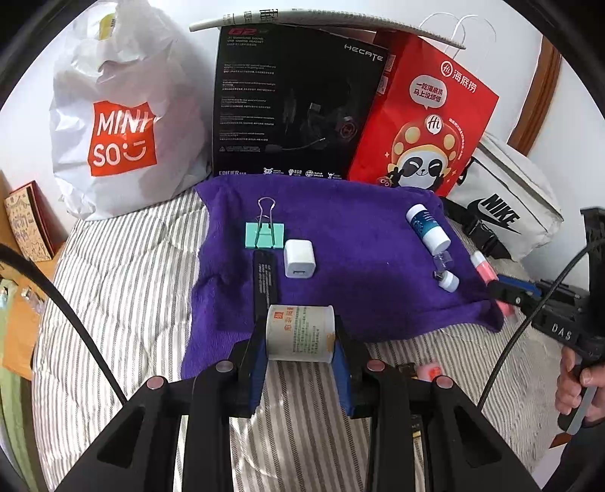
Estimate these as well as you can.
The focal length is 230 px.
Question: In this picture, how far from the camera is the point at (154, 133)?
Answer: 16.9 cm

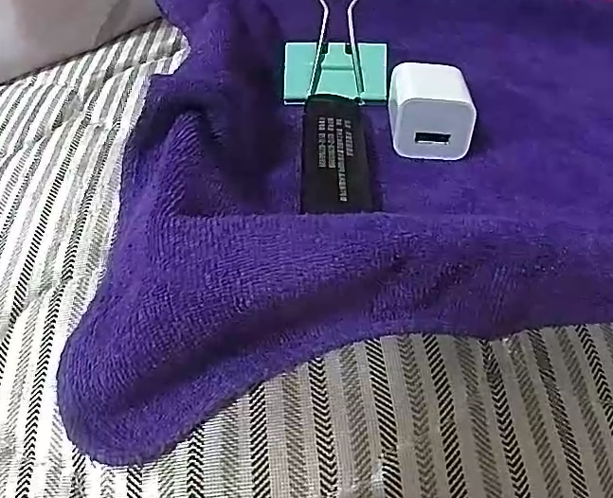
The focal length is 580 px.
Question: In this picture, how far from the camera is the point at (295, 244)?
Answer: 13.2 cm

